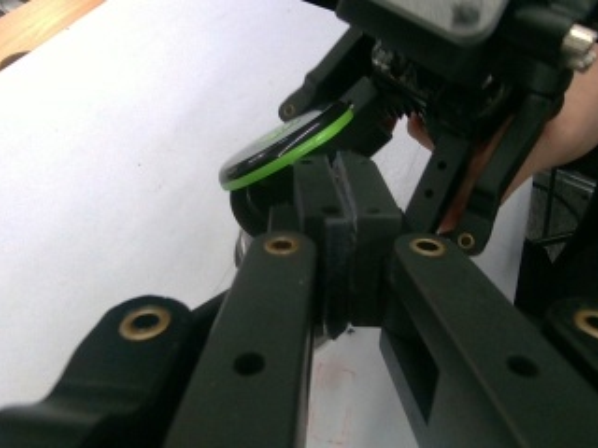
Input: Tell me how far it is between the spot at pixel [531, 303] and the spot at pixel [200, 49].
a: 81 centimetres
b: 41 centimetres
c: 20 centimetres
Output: b
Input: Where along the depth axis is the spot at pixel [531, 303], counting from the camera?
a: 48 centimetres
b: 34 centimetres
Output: b
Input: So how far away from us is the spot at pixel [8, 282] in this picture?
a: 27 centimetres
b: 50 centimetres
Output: a
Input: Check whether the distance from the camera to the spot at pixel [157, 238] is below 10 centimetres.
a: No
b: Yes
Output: a
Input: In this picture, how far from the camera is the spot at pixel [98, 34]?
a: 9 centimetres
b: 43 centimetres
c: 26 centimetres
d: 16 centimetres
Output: b
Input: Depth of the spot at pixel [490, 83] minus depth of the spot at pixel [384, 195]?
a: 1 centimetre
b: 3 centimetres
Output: b
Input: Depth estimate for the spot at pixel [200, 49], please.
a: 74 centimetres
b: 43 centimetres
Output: b
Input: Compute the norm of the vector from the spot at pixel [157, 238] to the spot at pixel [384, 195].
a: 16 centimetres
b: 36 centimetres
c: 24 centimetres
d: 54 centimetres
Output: c
